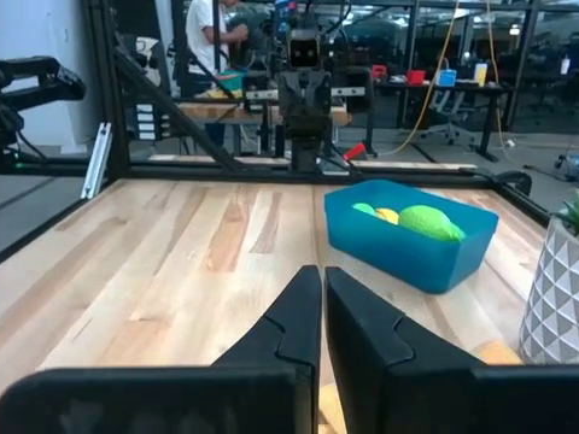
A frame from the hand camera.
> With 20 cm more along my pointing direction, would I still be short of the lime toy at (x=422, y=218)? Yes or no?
yes
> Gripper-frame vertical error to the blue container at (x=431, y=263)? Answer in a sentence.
Move the gripper 13.6 cm down.
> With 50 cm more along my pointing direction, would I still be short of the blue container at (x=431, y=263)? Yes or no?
no
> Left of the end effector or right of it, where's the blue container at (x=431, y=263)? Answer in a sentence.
It's right for the blue container at (x=431, y=263).
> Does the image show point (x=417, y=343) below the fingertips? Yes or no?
Yes.
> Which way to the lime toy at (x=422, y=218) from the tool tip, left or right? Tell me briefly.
Right, I think.
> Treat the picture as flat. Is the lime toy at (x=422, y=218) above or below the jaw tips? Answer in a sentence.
In the picture, the lime toy at (x=422, y=218) is above the jaw tips.
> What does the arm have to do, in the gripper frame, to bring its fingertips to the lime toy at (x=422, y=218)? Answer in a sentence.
You'd move 13.6 cm right, 10.4 cm down and 32.2 cm forward.
